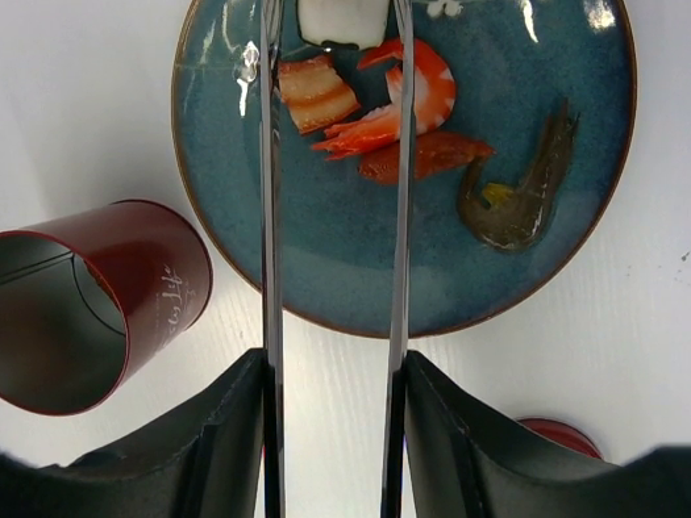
How big is the gap between the gripper tips and the blue plate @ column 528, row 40? Roughly is fine. -> 18 centimeters
is it lined up with the orange shrimp within 4 centimeters or not -> yep
With 6 centimeters more along my pointing direction, would I still be short of the orange shrimp? -> yep
